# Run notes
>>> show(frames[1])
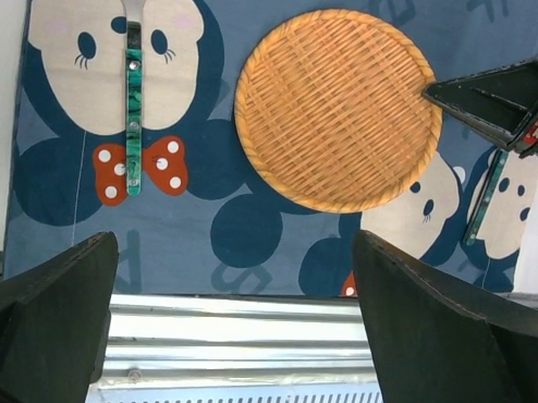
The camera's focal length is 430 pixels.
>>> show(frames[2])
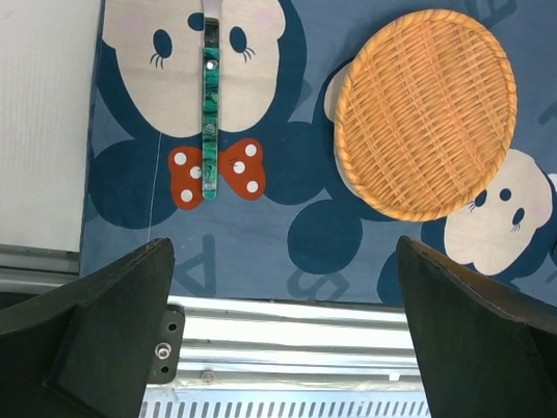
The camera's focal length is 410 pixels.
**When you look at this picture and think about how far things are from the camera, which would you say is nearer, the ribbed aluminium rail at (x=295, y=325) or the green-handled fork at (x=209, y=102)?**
green-handled fork

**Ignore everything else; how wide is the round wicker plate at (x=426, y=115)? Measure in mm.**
180

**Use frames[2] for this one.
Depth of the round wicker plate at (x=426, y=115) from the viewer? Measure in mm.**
361

